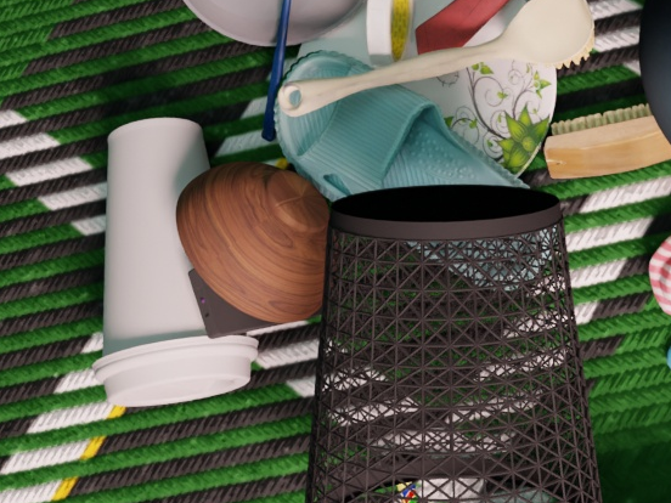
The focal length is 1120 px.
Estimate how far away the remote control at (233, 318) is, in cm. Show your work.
Edges: (188, 272), (273, 327)
Real size across the view ~ 8.2 cm
Size in pixels = sqrt((273 - 188)**2 + (327 - 272)**2) = 101 px
Depth = focal length * real size / size in pixels = 1120 * 8.2 / 101 = 90.9 cm
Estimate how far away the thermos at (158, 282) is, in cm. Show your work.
Edges: (176, 117), (174, 403)
Real size across the view ~ 24.0 cm
Size in pixels = sqrt((176 - 174)**2 + (403 - 117)**2) = 286 px
Depth = focal length * real size / size in pixels = 1120 * 24.0 / 286 = 94.0 cm
